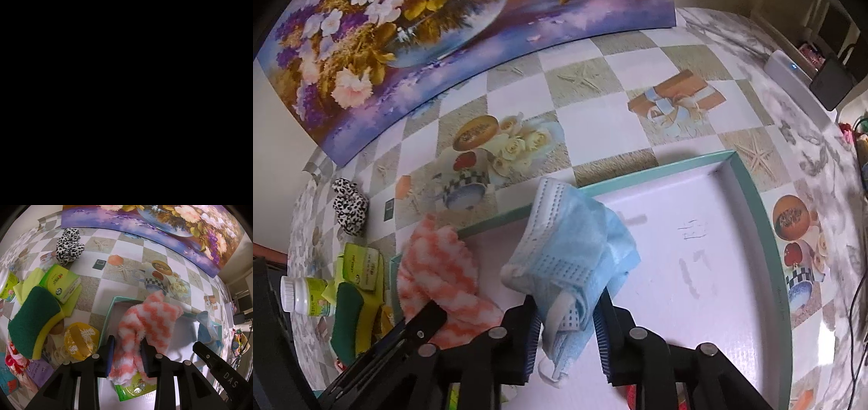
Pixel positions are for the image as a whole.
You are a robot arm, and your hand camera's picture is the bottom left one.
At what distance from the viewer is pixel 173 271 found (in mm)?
197

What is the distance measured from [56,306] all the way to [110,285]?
0.091 meters

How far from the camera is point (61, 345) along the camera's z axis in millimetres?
117

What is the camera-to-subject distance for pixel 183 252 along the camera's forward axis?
0.720 feet

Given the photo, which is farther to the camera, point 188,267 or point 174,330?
point 188,267

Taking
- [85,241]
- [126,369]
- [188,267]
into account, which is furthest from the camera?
[188,267]

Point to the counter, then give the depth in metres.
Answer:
[130,252], 0.182 metres

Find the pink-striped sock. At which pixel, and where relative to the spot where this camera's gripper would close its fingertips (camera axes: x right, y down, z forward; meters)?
[147, 326], offset (0.024, -0.020, -0.023)

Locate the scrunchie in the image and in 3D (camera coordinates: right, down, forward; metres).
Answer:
(68, 246), at (-0.113, -0.132, 0.130)

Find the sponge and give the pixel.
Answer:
(33,318)

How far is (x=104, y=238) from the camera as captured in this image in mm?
181

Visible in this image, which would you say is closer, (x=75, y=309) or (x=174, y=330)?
(x=75, y=309)

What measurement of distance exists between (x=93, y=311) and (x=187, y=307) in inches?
7.39

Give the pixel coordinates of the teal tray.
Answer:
(109, 314)

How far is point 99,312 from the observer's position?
142mm

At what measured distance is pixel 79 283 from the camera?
145 mm

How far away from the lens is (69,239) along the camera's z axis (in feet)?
0.415

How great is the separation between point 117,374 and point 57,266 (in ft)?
0.599

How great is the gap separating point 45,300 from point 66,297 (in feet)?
0.118

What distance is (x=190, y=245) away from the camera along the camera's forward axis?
193 mm

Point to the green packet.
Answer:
(136,389)

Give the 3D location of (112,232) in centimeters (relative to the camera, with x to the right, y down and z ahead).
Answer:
(-3.8, -22.0, 19.2)

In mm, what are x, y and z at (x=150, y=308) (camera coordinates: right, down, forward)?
(28, -6, 108)
